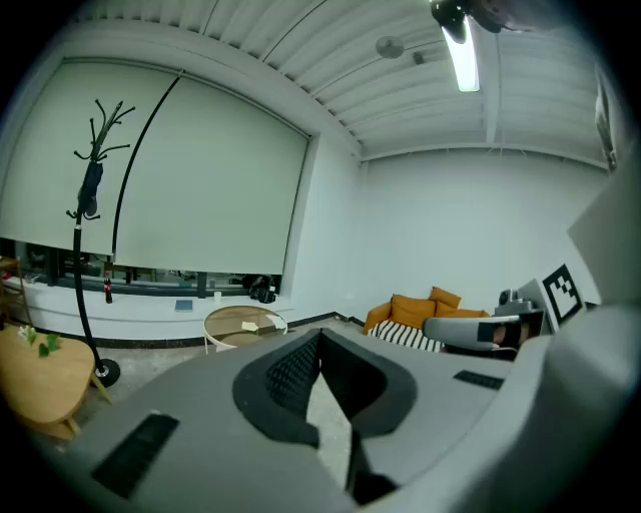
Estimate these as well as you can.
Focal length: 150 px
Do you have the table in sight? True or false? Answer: true
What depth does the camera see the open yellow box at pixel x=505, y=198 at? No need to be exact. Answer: not in this picture
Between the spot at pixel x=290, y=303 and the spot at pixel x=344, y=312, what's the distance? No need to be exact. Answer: 1.0 m
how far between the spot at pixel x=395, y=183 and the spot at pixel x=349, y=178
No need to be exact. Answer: 0.7 m
